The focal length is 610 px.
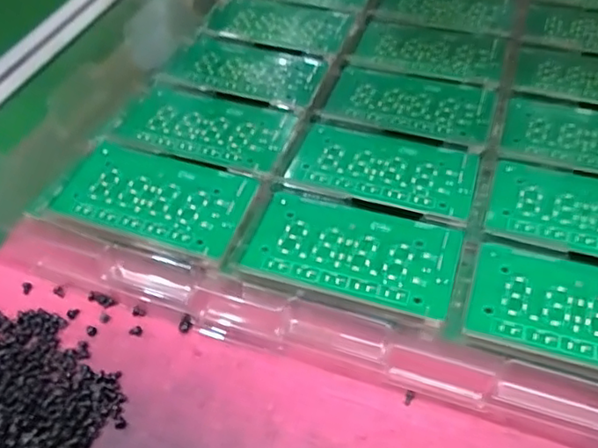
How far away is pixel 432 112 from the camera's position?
40.6cm

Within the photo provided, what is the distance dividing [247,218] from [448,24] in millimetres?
257

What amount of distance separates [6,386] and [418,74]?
0.325 meters

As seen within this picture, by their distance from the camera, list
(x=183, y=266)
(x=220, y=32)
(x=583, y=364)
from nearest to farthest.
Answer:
(x=583, y=364)
(x=183, y=266)
(x=220, y=32)

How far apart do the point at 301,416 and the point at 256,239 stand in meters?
0.095

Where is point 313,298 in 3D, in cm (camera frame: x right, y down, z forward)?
(0.7, 3.7, 30.5)

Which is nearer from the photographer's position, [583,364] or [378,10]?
[583,364]

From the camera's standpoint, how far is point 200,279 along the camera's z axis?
0.319 metres

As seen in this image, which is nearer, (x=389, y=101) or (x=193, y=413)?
(x=193, y=413)

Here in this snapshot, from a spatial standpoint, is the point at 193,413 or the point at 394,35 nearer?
the point at 193,413

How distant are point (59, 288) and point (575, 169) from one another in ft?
1.002

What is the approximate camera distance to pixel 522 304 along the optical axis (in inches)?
11.85

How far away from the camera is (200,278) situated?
0.319m

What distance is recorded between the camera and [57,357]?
1.000 ft

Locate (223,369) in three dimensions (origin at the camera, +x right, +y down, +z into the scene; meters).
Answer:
(-0.037, 0.072, 0.303)

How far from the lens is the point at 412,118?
15.83 inches

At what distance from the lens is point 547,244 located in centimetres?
32.7

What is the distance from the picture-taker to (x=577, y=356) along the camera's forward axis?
0.283 m

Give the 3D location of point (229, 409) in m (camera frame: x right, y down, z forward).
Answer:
(-0.033, 0.088, 0.288)

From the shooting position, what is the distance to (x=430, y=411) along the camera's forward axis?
0.944ft

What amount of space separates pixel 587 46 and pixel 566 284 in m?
0.241

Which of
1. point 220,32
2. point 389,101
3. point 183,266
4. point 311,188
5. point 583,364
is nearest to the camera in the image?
point 583,364

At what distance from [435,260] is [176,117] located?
0.638 ft
